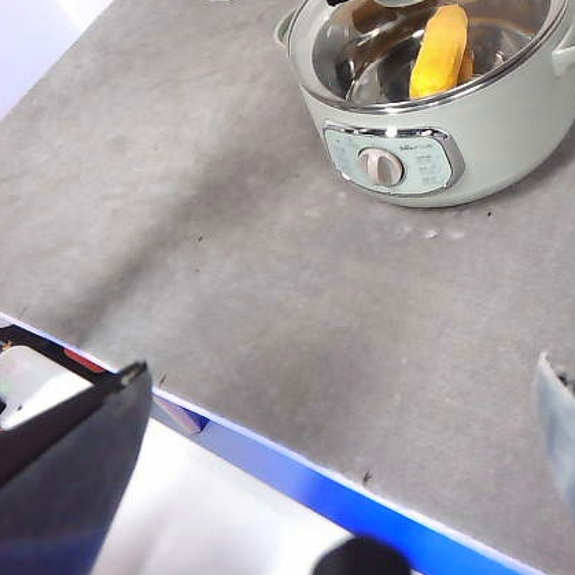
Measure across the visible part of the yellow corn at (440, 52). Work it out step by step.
Actual size ≈ 3.5 cm
Edges: (420, 48), (461, 58)
Size in pixels = √((461 − 420)² + (58 − 48)²) = 42 px
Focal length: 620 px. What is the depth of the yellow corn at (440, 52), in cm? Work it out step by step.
Depth = focal length × actual size / size in pixels = 620 × 3.5 / 42 = 51.7 cm
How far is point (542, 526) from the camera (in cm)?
39.7
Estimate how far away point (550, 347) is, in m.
0.461
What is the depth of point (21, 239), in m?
0.740
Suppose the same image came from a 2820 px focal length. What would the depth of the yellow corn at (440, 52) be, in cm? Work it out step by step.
Depth = focal length × actual size / size in pixels = 2820 × 3.5 / 42 = 235.0 cm
